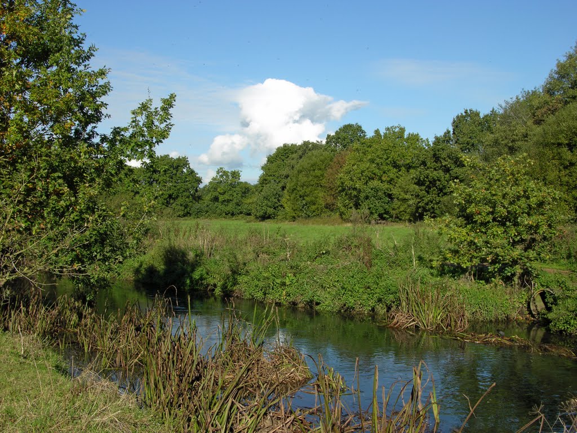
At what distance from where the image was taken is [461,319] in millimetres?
19734

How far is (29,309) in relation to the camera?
1409cm

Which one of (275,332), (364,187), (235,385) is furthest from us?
(364,187)

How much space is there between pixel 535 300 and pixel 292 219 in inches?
2131

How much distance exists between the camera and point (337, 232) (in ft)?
147

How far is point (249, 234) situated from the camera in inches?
1282

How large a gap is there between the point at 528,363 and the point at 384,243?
12.7m

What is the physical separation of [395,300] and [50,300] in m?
13.6

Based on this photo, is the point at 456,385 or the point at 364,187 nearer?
the point at 456,385

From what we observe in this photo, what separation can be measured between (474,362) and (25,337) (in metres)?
12.7

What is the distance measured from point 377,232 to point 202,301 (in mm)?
10490

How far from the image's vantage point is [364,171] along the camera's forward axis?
64.8 metres

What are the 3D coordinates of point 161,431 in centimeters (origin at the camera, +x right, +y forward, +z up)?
(-189, 761, -319)

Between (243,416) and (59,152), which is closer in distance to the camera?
(243,416)

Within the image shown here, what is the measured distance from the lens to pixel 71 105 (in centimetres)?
1494

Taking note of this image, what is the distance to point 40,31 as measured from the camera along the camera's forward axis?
1598 centimetres

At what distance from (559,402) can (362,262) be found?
1287 centimetres

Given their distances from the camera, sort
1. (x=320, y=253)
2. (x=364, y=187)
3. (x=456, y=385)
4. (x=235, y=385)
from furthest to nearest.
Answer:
(x=364, y=187), (x=320, y=253), (x=456, y=385), (x=235, y=385)

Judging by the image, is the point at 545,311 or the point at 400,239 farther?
the point at 400,239

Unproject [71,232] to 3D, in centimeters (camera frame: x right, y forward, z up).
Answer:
(-616, 1455, -44)

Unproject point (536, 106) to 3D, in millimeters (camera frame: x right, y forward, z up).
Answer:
(22406, 46219, 9944)

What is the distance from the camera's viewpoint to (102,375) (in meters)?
11.5

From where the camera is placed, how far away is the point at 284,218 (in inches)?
2992
